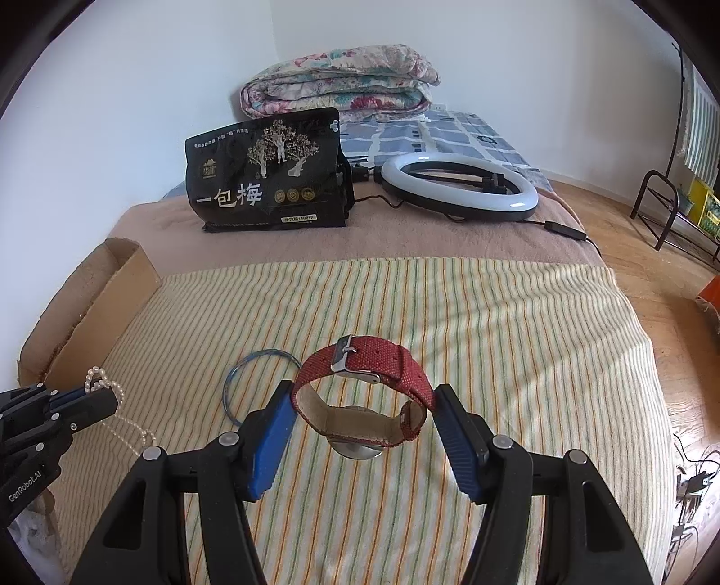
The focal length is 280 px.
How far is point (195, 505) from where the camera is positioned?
0.438 ft

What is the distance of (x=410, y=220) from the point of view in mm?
330

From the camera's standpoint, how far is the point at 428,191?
314 mm

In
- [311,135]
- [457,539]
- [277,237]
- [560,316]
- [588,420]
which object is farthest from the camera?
[277,237]

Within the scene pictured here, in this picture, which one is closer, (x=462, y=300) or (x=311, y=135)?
(x=462, y=300)

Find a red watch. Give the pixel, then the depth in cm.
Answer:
(360,396), 18.6 cm

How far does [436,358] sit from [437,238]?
161 mm

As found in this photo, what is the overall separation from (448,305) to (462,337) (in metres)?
0.034

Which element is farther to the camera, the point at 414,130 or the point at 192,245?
the point at 414,130

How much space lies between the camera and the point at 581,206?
102.9 centimetres

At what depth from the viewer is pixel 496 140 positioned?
0.694 meters

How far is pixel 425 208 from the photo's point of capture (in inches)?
12.97

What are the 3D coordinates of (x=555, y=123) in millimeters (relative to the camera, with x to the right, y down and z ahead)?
(1062, -1043, 960)

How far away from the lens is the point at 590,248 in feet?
0.944

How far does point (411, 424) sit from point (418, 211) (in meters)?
0.305

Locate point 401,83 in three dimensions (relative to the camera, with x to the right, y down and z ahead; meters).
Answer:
(0.135, -0.796, 0.709)

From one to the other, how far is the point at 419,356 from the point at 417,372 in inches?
4.03

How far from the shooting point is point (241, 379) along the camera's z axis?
0.200m
